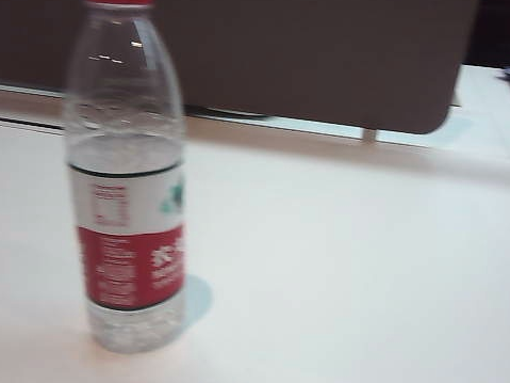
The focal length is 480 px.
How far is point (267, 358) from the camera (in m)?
0.320
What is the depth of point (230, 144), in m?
0.670
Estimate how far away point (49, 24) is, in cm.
73.6
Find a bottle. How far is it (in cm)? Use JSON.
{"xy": [126, 170], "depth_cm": 25.8}
